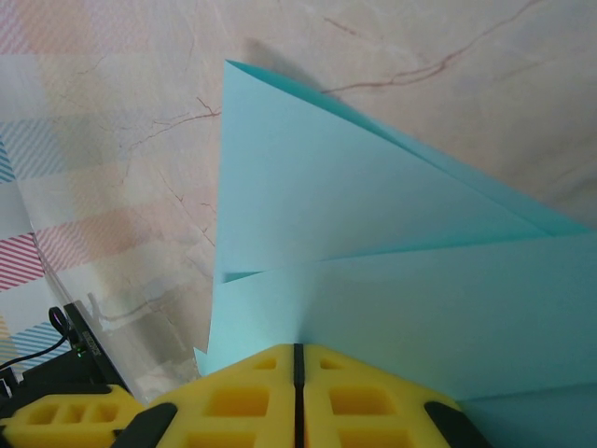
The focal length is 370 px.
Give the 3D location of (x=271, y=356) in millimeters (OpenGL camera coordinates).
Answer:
(-5, -29, -82)

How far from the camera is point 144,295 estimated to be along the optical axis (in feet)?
0.630

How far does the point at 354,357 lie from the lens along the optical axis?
0.078 meters

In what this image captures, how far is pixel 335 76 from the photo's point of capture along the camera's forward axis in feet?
0.202

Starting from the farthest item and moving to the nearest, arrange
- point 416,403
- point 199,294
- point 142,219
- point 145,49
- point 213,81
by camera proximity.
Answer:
point 142,219, point 199,294, point 145,49, point 213,81, point 416,403

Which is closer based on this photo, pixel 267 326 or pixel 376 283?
pixel 376 283

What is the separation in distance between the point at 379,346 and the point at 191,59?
0.265ft

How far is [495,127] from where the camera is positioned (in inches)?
1.81

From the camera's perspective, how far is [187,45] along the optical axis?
91mm

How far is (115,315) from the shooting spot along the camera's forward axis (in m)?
0.269

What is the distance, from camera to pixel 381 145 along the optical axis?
5.9 cm

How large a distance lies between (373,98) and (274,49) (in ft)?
0.081

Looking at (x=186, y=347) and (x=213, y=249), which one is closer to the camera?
(x=213, y=249)

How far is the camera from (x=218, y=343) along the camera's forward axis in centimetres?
12.8

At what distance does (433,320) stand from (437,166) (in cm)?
2.6

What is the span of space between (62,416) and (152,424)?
0.126 meters

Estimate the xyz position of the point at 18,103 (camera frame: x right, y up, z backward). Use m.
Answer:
(-0.231, 0.102, -0.303)

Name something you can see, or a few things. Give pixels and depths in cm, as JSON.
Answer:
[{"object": "table", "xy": [420, 38], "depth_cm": 4.9}]
